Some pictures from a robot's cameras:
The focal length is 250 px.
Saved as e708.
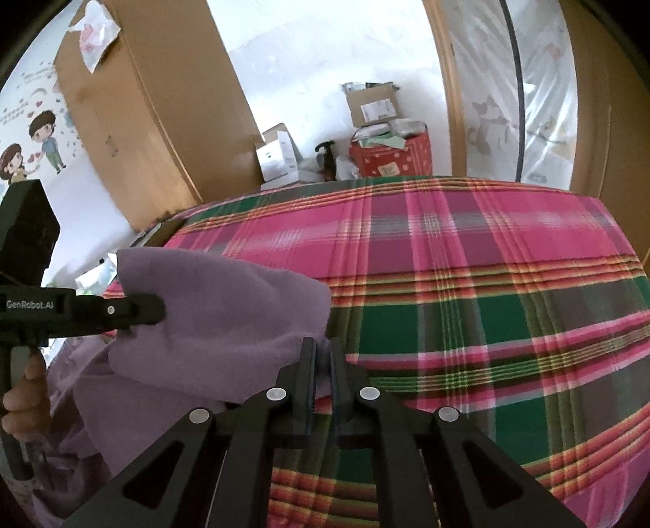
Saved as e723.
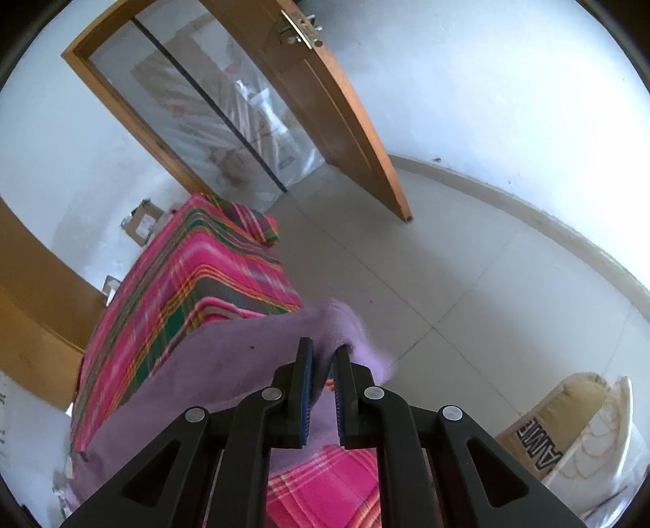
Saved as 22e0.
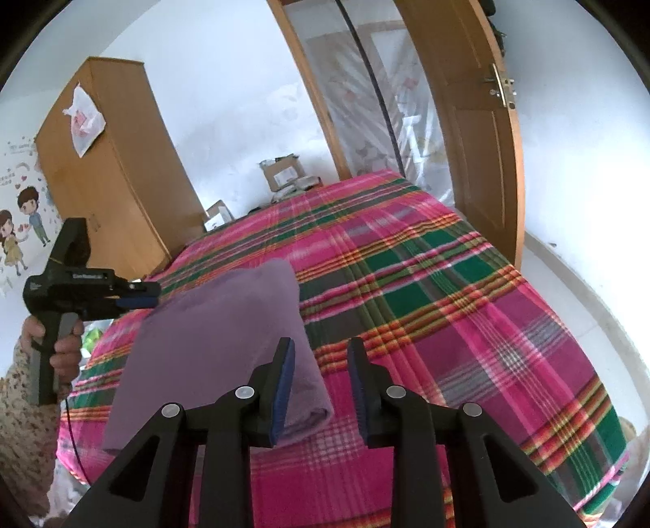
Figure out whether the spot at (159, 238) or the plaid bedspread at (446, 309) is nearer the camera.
plaid bedspread at (446, 309)

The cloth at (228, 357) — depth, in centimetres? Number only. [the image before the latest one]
15.5

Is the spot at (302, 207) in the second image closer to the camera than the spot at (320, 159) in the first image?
Nope.

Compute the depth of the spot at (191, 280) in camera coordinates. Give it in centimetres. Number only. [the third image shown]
46.2

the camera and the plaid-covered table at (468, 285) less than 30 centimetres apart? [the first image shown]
Yep.

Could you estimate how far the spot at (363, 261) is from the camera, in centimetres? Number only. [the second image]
110.2

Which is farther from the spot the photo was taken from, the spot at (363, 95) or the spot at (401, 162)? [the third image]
spot at (401, 162)

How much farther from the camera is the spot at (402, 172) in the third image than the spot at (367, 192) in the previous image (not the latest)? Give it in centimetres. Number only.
38.6

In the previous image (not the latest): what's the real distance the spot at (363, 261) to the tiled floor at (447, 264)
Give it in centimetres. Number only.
37.6

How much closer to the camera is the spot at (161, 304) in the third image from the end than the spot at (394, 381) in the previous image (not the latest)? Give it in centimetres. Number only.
62.1

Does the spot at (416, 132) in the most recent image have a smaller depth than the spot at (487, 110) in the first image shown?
Nope.

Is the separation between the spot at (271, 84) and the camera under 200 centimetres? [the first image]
Yep.

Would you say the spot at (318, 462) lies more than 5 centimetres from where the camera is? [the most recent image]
Yep.

